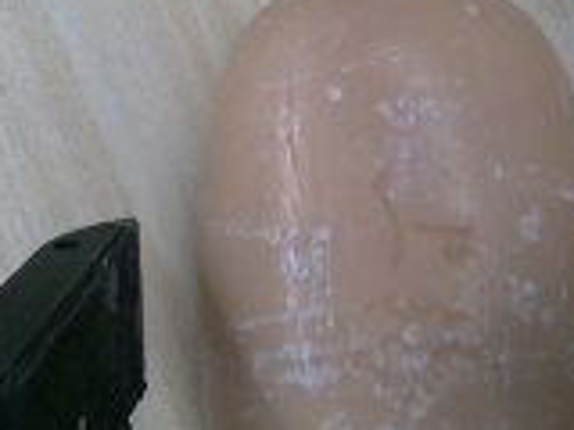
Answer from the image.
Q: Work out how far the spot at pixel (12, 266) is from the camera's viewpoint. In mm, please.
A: About 127 millimetres
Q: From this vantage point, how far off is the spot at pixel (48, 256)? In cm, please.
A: About 8.5 centimetres
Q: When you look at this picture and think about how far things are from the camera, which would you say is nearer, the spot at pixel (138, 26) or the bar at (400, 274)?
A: The bar at (400, 274)
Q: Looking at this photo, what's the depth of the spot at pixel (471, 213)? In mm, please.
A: About 100 millimetres
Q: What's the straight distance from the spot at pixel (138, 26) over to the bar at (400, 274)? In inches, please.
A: About 2.4 inches
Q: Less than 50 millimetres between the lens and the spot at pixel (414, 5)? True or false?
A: False
